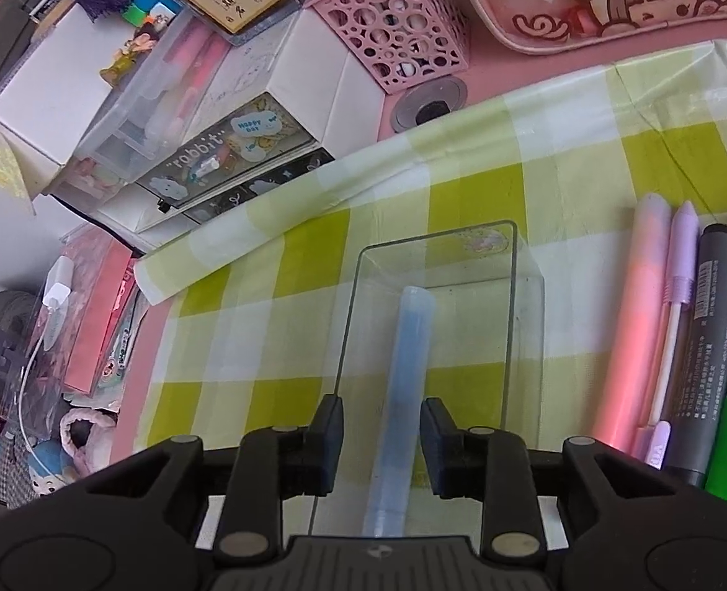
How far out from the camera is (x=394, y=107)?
30.9 cm

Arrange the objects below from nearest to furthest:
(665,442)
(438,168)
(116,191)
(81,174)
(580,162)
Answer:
1. (665,442)
2. (580,162)
3. (438,168)
4. (81,174)
5. (116,191)

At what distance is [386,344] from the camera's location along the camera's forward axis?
0.746 feet

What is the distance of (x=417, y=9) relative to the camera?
25.0 cm

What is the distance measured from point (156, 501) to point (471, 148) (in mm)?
225

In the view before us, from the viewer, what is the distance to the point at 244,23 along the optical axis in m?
0.271

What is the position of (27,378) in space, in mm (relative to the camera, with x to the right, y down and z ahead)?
(-445, 108, 486)

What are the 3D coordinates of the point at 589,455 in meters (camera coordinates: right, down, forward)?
(0.043, 0.031, 0.077)

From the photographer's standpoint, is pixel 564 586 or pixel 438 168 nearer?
pixel 564 586

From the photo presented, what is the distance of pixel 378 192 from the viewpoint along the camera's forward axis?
0.270 meters

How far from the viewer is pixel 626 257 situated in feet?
0.570

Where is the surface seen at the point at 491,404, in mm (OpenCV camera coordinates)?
(53, 45, 184)

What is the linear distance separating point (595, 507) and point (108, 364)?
0.612 meters

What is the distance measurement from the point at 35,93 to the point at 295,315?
8.95 inches

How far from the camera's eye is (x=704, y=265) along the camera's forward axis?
0.455 ft

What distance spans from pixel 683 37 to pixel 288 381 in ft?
1.007

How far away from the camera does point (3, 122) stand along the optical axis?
0.202 meters

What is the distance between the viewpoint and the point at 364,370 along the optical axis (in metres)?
0.229

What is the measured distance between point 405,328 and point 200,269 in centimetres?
17.7

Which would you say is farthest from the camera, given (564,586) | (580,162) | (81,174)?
(81,174)

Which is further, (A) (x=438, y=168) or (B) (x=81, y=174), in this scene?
(B) (x=81, y=174)

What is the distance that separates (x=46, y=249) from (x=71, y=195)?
54.7 cm

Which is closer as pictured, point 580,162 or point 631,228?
point 631,228
